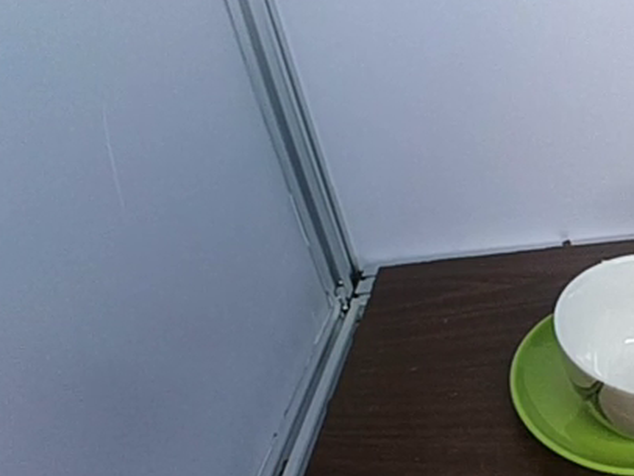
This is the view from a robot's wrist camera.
For this photo, is the spot at pixel [516, 214] or the spot at pixel [11, 180] closer to the camera? Answer: the spot at pixel [11, 180]
For this photo, is the spot at pixel [170, 423] or the spot at pixel [75, 337] closer to the camera? Answer: the spot at pixel [75, 337]
For this photo, is the spot at pixel [455, 420] or the spot at pixel [300, 320] closer to the camera? Answer: the spot at pixel [455, 420]
Estimate the distance from the camera to the spot at pixel [367, 437]. Measure in cm. Answer: 30.5 cm
